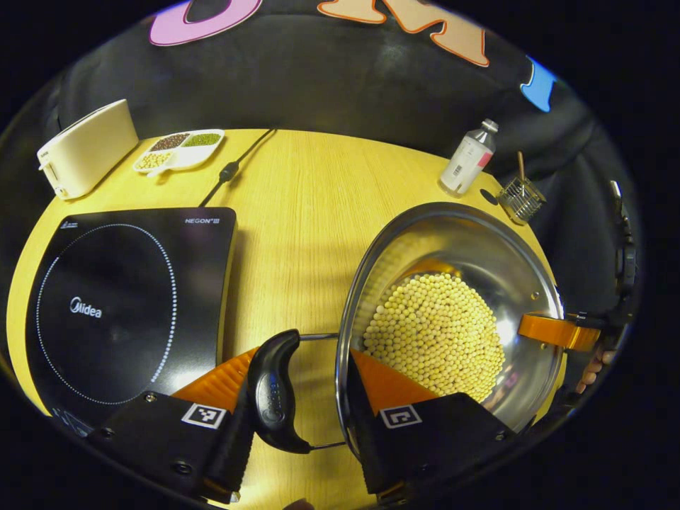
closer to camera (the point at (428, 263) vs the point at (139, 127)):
the point at (428, 263)
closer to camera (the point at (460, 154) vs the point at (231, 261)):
the point at (231, 261)
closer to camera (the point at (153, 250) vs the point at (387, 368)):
the point at (387, 368)
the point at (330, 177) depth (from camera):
32 cm
